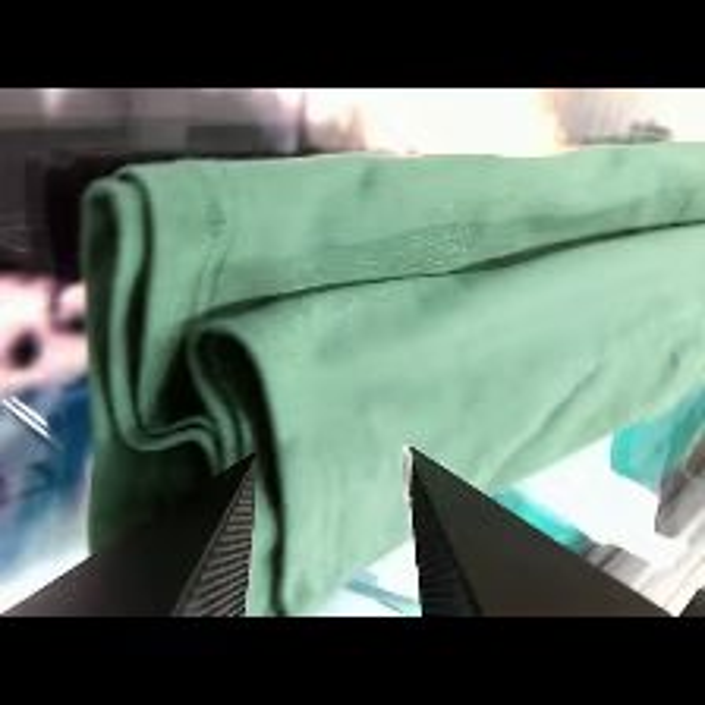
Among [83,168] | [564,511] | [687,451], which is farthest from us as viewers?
[687,451]

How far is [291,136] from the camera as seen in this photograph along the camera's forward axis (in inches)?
9.30

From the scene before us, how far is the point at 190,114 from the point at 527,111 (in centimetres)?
17.7

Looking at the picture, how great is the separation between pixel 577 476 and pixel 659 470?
221mm

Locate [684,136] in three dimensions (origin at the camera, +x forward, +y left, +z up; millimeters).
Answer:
(461, -217, 139)

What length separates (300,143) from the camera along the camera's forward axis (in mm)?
240

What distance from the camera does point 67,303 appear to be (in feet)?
0.655

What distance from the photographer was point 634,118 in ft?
1.323

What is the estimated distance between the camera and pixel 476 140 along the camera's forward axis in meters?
0.307

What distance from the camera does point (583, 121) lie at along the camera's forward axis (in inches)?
14.37

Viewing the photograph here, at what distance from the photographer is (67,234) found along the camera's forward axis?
0.193 meters

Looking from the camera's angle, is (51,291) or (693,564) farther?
(693,564)

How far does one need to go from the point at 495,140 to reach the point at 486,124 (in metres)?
0.011

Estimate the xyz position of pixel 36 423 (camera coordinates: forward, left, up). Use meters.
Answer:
(0.207, 0.080, -0.016)

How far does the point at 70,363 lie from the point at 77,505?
0.048 m

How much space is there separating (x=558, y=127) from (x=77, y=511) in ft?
0.880

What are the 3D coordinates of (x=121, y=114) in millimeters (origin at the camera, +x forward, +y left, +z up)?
(192, 53, 64)

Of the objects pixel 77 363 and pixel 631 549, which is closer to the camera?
pixel 77 363

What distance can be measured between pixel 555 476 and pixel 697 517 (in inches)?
15.94

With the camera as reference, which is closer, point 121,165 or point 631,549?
point 121,165

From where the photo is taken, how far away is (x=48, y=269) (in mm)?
193

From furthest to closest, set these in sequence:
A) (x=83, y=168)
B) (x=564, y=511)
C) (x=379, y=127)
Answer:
(x=564, y=511) > (x=379, y=127) > (x=83, y=168)

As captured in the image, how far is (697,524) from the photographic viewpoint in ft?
2.685
